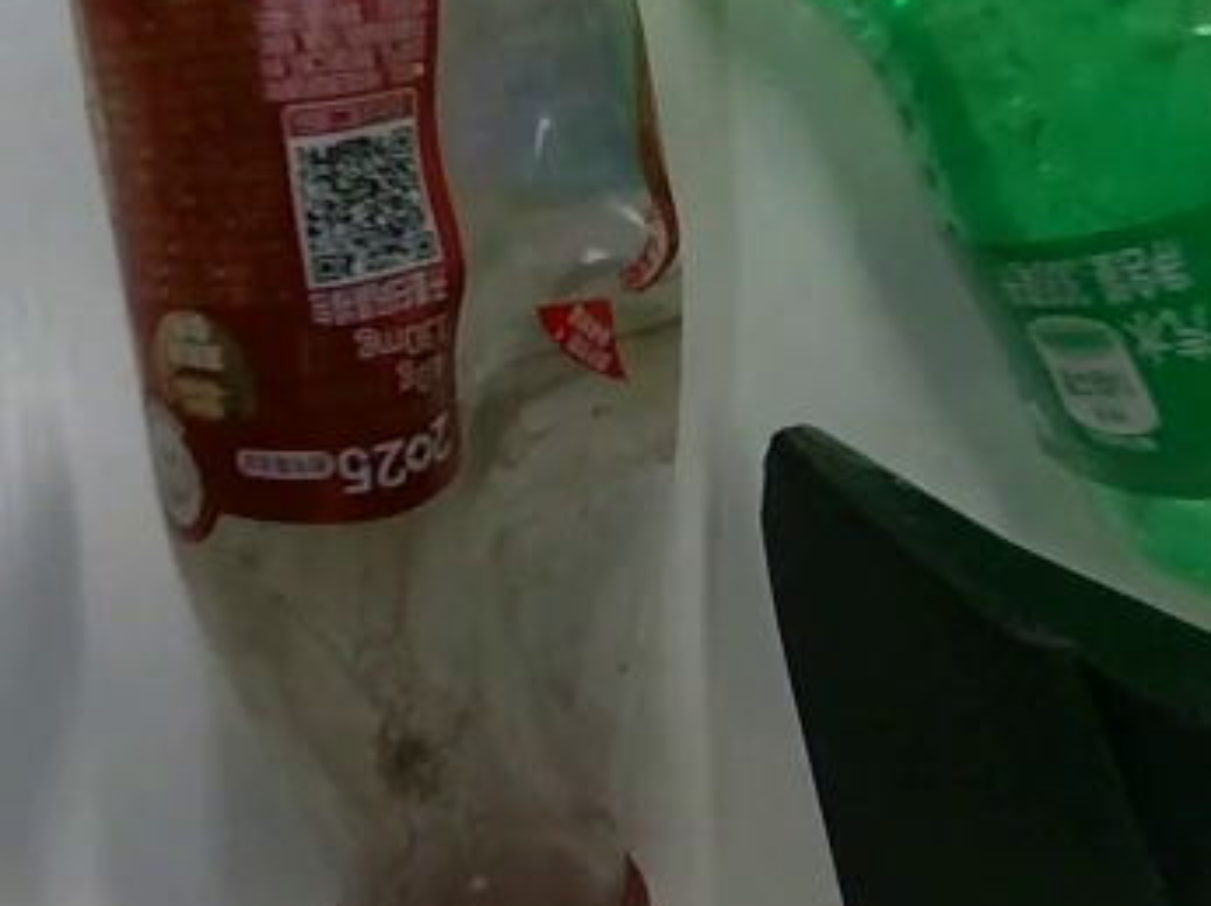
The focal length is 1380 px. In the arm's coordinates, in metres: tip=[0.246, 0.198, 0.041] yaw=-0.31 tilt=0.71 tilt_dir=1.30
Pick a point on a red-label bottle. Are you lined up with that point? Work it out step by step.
Red-label bottle: pixel (393, 362)
Spot straight below the gripper: (369, 453)
Offset right in the picture ≈ 0.004 m
Offset up in the picture ≈ 0.015 m
Picture right, in the arm's axes = (cos(yaw), sin(yaw)) = (cos(-0.31), sin(-0.31)) = (0.952, -0.305)
Picture up, in the arm's axes = (-sin(yaw), cos(yaw)) = (0.305, 0.952)
Move = offset right * picture right + offset up * picture up = 0.004 * (0.952, -0.305) + 0.015 * (0.305, 0.952) = (0.008, 0.013) m
Target = tip + move = (0.246, 0.198) + (0.008, 0.013) = (0.254, 0.211) m
Length of the move = sqrt(0.008^2 + 0.013^2) = 0.015 m
Lined up (within 0.02 m)? 0.015 < 0.02, so yes
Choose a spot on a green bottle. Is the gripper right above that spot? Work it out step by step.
Green bottle: pixel (1184, 47)
Spot straight below the gripper: (369, 453)
Offset right in the picture ≈ 0.071 m
Offset up in the picture ≈ 0.044 m
Picture right, in the arm's axes = (cos(yaw), sin(yaw)) = (cos(-0.31), sin(-0.31)) = (0.952, -0.305)
Picture up, in the arm's axes = (-sin(yaw), cos(yaw)) = (0.305, 0.952)
Move = offset right * picture right + offset up * picture up = 0.071 * (0.952, -0.305) + 0.044 * (0.305, 0.952) = (0.081, 0.020) m
Target = tip + move = (0.246, 0.198) + (0.081, 0.020) = (0.327, 0.218) m
Length of the move = sqrt(0.081^2 + 0.020^2) = 0.083 m
Lined up (within 0.02 m)? 0.083 >= 0.02, so no
